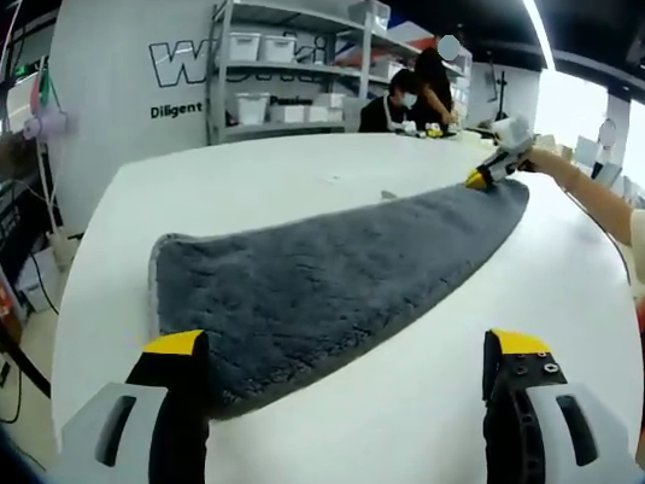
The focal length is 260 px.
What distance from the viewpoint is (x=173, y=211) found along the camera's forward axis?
1.147 feet

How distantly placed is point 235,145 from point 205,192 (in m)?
0.490

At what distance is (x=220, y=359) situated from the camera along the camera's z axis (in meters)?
0.136

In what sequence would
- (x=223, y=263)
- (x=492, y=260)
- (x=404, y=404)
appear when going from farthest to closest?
(x=492, y=260) → (x=223, y=263) → (x=404, y=404)

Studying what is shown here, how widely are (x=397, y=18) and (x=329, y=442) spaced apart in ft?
15.489

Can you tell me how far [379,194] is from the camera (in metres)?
0.425

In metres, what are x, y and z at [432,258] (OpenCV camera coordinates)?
(0.110, 0.018, 0.241)

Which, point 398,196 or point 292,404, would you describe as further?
point 398,196

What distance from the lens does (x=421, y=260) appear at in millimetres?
238

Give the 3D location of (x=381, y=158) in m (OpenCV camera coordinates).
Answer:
(0.167, -0.237, 0.691)

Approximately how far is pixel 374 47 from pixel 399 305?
3.819 meters

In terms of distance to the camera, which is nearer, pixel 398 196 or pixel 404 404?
pixel 404 404

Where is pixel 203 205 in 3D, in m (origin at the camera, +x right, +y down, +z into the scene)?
(-0.189, -0.054, 0.369)

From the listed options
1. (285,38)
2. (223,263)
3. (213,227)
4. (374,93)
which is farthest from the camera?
(374,93)

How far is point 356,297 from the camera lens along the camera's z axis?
7.62 inches

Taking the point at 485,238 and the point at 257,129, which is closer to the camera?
the point at 485,238

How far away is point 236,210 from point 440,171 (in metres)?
0.518

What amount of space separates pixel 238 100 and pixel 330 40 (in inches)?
63.67

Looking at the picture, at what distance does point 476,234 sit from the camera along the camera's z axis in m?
0.291

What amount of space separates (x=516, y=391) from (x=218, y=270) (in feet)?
0.717

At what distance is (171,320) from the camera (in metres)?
0.154

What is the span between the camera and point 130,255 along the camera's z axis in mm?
244

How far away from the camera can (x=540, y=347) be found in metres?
0.070
